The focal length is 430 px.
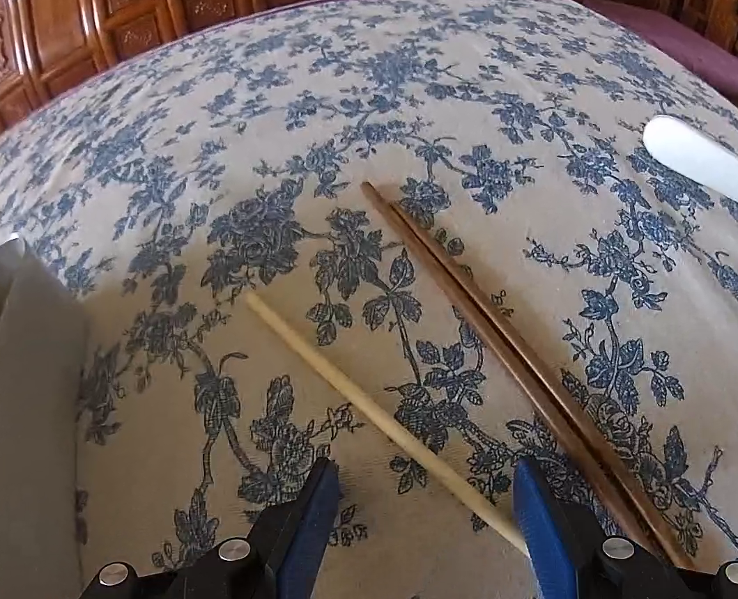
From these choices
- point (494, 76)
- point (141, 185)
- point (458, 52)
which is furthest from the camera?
point (458, 52)

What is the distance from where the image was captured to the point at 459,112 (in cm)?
24.5

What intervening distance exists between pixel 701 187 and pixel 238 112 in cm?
30.7

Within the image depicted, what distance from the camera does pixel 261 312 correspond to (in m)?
0.164

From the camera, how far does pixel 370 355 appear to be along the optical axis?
0.148 m

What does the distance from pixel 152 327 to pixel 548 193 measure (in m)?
0.191

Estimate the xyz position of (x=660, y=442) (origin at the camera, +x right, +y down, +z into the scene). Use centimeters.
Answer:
(9.8, 4.6, 11.4)

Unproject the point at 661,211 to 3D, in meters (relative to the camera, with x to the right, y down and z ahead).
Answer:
(0.145, -0.051, 0.178)

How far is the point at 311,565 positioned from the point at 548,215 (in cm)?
17.0

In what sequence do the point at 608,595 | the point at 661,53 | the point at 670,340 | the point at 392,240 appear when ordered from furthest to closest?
the point at 661,53 > the point at 392,240 > the point at 670,340 > the point at 608,595

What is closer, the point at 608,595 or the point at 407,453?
the point at 608,595

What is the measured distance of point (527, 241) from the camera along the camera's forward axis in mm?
173

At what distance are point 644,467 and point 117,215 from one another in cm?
29.1

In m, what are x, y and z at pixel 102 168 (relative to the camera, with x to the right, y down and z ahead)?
(-0.205, -0.106, 0.272)

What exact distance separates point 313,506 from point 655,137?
12.3 centimetres

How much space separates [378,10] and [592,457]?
50.4 centimetres

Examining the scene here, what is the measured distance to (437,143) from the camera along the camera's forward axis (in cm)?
22.4

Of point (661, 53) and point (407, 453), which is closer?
point (407, 453)

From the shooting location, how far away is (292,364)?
15.0 centimetres

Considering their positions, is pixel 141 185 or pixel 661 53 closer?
pixel 141 185

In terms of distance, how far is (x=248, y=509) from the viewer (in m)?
0.120

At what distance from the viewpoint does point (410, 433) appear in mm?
127

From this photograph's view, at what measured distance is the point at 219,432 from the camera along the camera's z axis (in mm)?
137
